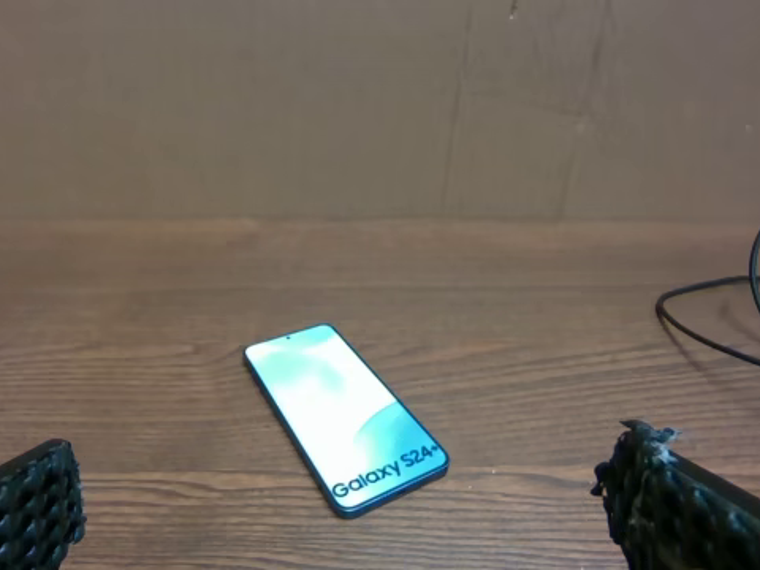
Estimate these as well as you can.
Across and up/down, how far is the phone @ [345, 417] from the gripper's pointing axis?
1.1cm right, 14.6cm down
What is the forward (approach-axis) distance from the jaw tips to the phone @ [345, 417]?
about 18.6cm
